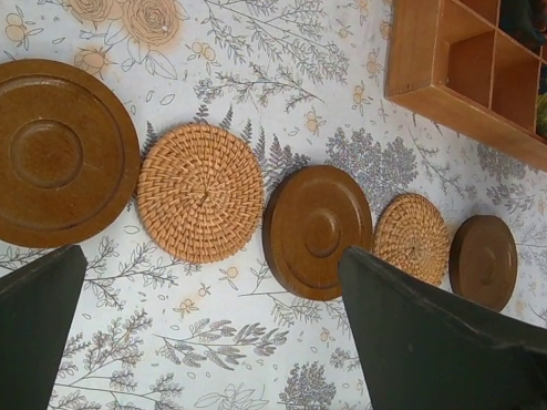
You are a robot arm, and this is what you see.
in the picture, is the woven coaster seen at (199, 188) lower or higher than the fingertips higher
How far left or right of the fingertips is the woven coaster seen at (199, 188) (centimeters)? left by 1.1 cm
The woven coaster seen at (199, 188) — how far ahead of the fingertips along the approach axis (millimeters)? 117 mm
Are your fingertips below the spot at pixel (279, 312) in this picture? no
